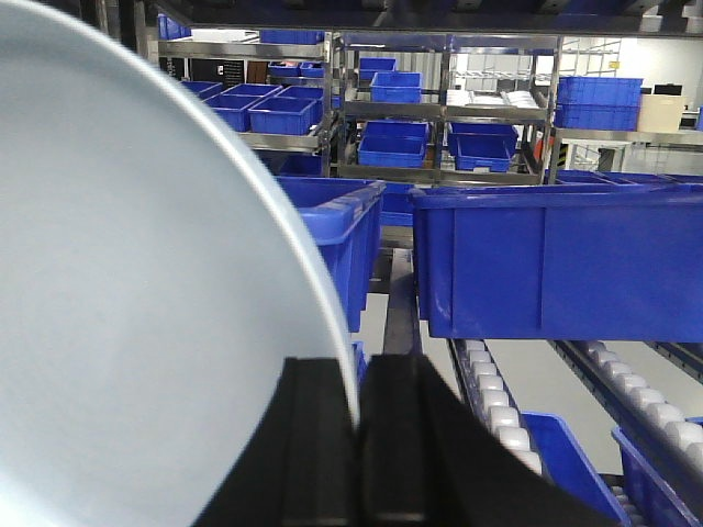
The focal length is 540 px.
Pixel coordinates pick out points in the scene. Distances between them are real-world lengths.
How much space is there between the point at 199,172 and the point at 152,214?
0.020m

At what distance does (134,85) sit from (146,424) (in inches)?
3.73

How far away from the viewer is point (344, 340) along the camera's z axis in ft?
0.371

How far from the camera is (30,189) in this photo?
0.144 metres

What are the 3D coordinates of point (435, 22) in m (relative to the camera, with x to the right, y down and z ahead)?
(0.168, -0.434, 1.054)

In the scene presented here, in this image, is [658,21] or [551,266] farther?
[658,21]

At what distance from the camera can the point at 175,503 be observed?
0.150 m

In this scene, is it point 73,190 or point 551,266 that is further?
point 551,266

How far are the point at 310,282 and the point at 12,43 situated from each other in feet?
0.298

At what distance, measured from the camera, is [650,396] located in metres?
0.499

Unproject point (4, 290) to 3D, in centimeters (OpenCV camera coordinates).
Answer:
(-9.8, 1.3, 15.4)

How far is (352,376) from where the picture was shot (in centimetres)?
10.6

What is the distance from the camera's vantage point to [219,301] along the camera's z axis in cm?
14.0

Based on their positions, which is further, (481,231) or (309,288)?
(481,231)

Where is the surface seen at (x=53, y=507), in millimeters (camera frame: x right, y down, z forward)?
(-86, 77, 157)

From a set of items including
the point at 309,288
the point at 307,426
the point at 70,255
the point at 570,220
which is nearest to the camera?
the point at 307,426

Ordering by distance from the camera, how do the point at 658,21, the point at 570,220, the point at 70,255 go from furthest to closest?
1. the point at 658,21
2. the point at 570,220
3. the point at 70,255

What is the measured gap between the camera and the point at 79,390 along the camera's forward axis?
0.159 meters

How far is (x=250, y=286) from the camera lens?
5.24 inches

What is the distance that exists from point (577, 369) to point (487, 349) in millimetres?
113

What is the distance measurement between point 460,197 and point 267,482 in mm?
553

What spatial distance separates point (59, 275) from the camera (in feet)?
0.494

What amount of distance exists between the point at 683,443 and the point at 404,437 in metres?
0.442
